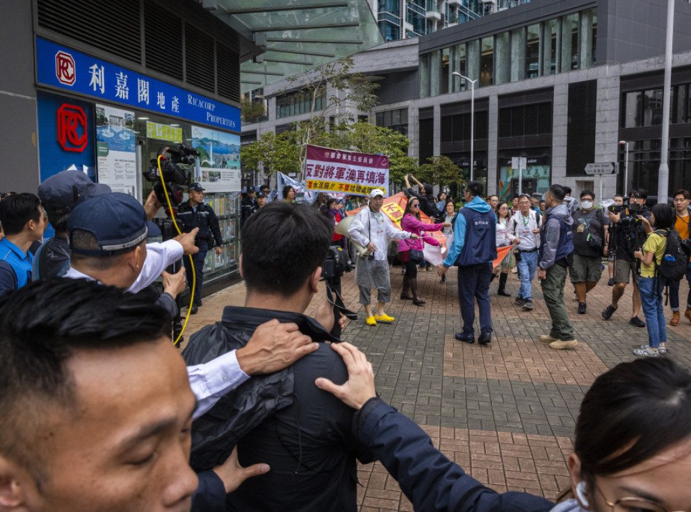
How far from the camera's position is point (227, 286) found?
1122cm

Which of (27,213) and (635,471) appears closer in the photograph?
(635,471)

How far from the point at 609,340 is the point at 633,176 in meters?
30.5

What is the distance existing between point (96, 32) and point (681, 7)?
143 ft

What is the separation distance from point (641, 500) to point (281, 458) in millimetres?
944

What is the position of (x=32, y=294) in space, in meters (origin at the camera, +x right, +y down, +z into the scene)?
(-0.52, 0.06, 0.93)

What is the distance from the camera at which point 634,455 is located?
1.17m

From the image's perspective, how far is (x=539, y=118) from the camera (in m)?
38.7

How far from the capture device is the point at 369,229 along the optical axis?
8.17m

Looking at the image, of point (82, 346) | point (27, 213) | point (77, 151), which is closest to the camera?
point (82, 346)

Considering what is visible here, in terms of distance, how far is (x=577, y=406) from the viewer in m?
5.19

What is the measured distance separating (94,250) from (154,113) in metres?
6.93

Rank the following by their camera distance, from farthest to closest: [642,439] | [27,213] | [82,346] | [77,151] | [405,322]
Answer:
[405,322], [77,151], [27,213], [642,439], [82,346]

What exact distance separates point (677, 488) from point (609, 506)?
5.7 inches

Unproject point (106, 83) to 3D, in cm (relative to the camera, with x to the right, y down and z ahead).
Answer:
(-311, -224, 725)

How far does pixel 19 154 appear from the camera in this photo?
5844mm

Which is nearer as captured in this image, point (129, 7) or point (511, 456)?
point (511, 456)

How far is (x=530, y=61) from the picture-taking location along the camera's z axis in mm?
39656

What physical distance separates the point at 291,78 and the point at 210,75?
7345mm

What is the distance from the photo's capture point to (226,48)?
11.1 meters

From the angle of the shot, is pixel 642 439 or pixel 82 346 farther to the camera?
pixel 642 439

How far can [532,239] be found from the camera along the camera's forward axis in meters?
9.77

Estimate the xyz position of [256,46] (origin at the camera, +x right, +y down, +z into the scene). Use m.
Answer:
(-1.84, -4.34, 11.61)
